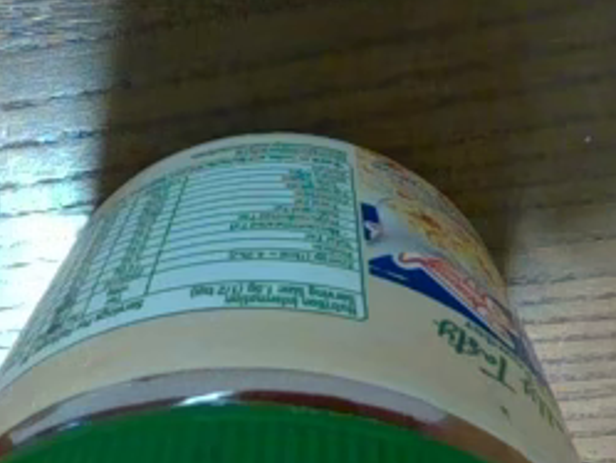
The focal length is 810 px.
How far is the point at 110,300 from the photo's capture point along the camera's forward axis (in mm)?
76

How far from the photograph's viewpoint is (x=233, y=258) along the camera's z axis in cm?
7.8

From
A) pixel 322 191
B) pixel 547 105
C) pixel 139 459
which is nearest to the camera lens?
pixel 139 459

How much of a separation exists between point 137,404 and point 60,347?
15 mm

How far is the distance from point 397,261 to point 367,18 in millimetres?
41

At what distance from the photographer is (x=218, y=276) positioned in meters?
0.075

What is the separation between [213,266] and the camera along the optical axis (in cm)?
7.6

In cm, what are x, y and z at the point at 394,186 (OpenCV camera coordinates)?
(1.1, -0.6, 10.3)

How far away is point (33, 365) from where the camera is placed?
0.238 feet

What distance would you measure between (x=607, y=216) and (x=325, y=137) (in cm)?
4.3

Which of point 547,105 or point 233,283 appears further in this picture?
point 547,105

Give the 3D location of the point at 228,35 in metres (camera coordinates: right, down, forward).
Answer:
(-0.011, -0.027, 0.109)

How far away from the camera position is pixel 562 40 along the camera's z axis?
0.110 metres

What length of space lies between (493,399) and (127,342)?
0.032m

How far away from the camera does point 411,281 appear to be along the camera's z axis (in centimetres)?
8.0

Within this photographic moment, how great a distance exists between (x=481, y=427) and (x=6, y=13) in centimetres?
8.3

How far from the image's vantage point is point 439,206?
10.9cm

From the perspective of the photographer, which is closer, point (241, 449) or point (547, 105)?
point (241, 449)

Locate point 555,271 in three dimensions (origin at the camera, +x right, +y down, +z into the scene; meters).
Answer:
(0.037, 0.006, 0.125)

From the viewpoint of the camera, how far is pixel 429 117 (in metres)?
0.114

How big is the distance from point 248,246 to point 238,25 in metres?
0.042

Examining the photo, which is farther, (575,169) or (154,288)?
(575,169)

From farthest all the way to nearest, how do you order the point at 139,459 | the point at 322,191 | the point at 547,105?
the point at 547,105 → the point at 322,191 → the point at 139,459
